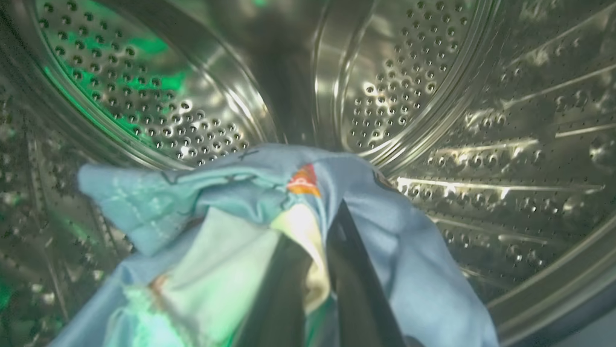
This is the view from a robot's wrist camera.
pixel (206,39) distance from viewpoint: 0.314 m.
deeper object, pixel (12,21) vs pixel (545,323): Pixel (12,21).
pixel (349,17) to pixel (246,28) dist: 0.107 m.
